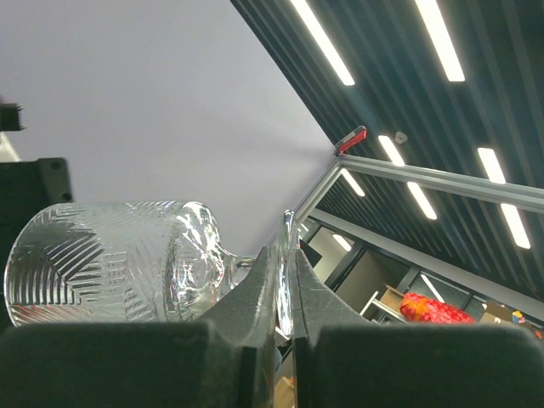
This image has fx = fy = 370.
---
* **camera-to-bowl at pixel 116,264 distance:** 14.5 cm
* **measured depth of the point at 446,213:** 403.7 cm
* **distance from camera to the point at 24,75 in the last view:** 66.5 cm
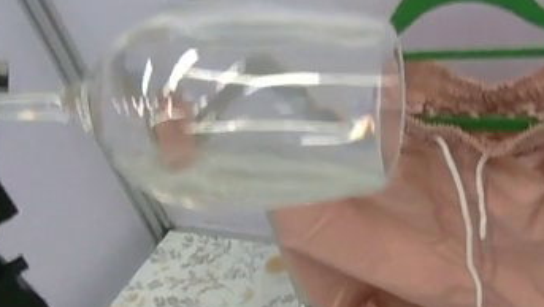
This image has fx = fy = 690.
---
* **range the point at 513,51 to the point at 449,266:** 26.9 cm
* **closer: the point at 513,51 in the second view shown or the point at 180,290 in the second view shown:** the point at 513,51 in the second view shown
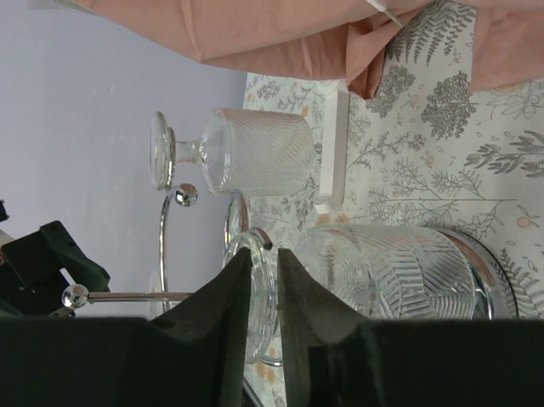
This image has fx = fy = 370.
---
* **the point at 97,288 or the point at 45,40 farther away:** the point at 45,40
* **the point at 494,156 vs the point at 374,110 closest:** the point at 494,156
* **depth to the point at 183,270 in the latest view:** 85.7 cm
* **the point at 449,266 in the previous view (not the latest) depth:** 70.1 cm
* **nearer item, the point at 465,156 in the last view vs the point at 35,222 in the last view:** the point at 465,156 in the last view
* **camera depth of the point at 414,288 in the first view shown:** 500.3 cm
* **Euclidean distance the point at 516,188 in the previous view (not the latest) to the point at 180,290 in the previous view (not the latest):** 60.7 cm
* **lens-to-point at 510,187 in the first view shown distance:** 66.0 cm
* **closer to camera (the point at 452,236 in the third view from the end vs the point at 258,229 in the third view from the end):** the point at 258,229 in the third view from the end
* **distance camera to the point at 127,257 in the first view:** 14.6 cm
